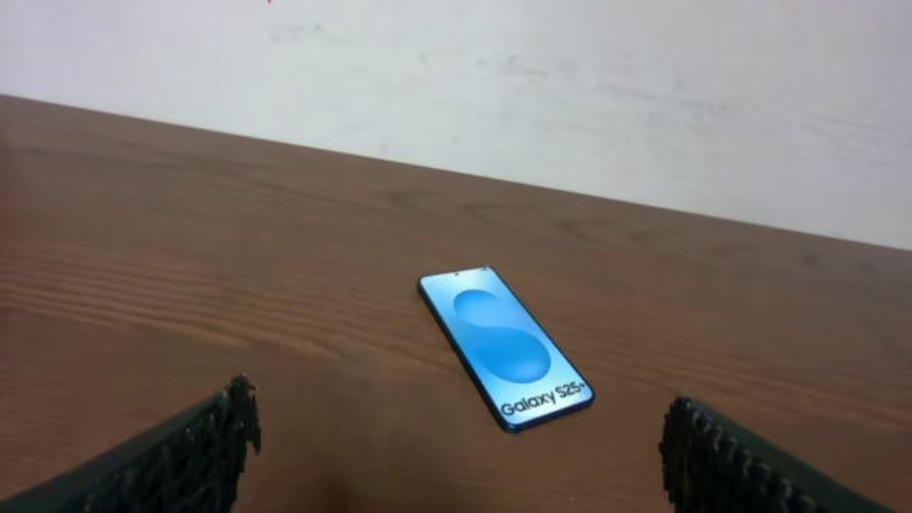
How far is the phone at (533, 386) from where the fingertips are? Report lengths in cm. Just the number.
23.2
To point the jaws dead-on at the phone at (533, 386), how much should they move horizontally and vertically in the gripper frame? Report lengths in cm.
5.1 to the right / 14.5 down
